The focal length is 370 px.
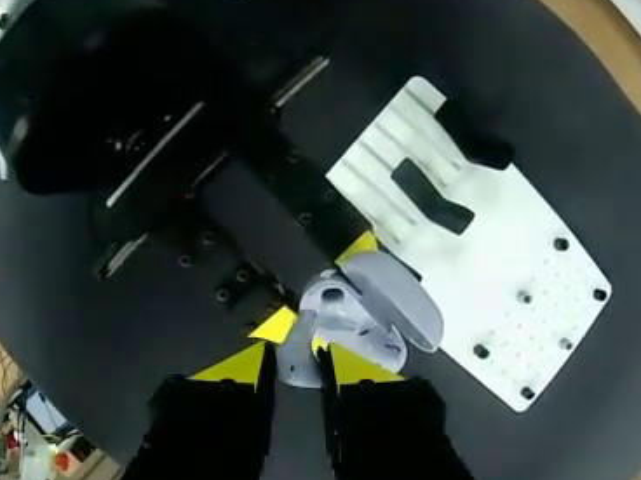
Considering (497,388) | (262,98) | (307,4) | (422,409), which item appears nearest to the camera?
(422,409)

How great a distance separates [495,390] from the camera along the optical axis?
0.29m

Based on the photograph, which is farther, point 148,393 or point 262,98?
point 148,393

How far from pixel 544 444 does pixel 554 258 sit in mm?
217

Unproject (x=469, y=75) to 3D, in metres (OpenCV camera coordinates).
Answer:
(0.132, -0.142, 0.281)

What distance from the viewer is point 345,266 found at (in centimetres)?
13.2

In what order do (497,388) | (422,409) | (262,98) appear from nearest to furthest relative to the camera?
(422,409)
(262,98)
(497,388)

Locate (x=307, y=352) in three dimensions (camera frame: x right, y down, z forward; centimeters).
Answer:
(-0.4, 3.3, 10.6)

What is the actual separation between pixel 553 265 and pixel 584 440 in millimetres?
250

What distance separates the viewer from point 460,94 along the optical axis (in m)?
0.28

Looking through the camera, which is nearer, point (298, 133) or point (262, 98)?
point (262, 98)

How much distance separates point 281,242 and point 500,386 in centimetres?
24.1

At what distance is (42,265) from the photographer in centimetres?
28.3

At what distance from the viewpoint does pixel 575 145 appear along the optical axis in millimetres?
286

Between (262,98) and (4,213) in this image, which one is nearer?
(262,98)

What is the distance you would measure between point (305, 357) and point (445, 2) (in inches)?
12.96

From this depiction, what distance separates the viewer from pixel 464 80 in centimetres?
28.2

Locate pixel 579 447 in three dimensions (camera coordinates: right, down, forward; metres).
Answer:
(0.314, 0.260, 0.312)

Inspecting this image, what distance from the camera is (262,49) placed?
0.28m

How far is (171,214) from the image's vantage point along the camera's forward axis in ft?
0.44

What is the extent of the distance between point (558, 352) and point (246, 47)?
40.3cm

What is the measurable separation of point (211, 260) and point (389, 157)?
0.18 meters

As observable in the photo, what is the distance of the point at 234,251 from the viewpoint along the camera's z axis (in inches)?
5.60
